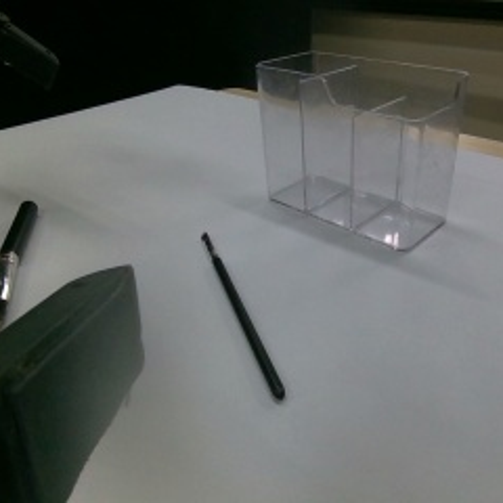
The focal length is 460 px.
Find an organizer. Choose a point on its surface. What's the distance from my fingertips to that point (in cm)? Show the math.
Where the fingertips would meet: pixel (355, 277), depth ≈ 11.2 cm
Organizer: pixel (361, 114), depth ≈ 25.9 cm
Forward = object depth - fingertip depth = 25.9 - 11.2 = 14.7 cm
Right of the fingertips ≈ 1.5 cm
Down from the fingertips ≈ -8.4 cm
Distance = √(forward² + right² + down²) = √(14.7² + 1.5² + (-8.4)²) = 17.0 cm
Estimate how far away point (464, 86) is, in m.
0.268
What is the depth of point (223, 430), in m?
0.184
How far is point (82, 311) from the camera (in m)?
0.070
